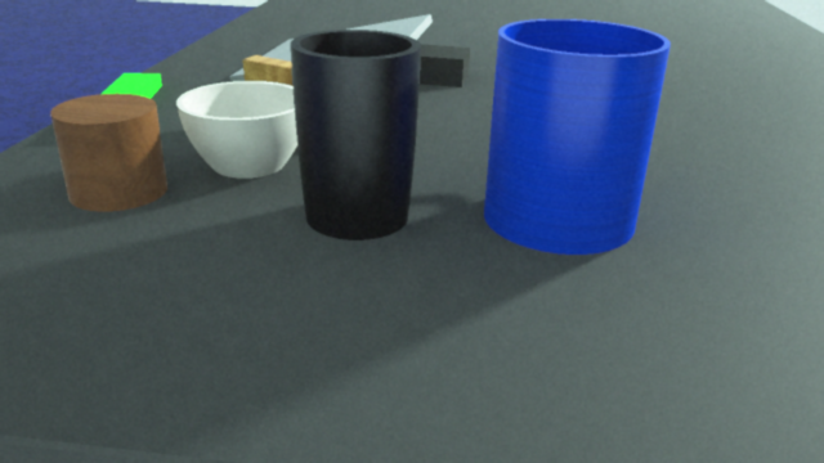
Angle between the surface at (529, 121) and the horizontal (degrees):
90
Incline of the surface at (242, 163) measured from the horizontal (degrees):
60
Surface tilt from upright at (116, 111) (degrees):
90
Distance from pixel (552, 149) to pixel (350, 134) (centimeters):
10.6
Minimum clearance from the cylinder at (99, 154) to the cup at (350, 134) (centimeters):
9.2
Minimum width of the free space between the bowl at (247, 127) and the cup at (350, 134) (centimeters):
3.5
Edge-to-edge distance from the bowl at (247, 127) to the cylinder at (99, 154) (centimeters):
1.6
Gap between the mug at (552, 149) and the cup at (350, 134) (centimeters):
4.2
